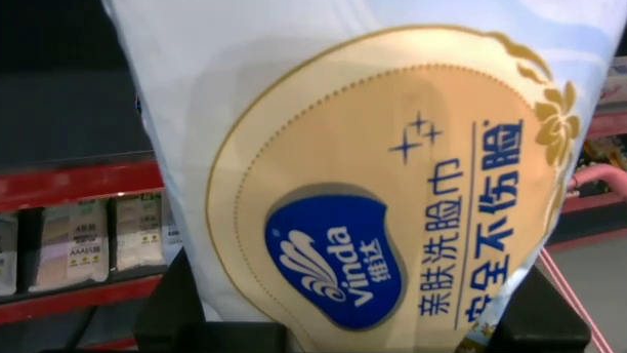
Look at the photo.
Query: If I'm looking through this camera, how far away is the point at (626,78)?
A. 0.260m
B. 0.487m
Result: B
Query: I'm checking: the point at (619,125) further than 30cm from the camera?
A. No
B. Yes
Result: B
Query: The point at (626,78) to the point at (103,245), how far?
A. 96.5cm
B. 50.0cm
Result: A
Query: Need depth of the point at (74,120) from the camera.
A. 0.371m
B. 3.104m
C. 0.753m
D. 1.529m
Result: A
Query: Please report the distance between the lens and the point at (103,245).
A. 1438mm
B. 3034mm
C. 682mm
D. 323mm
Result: C
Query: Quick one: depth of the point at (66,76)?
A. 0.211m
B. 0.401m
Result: B
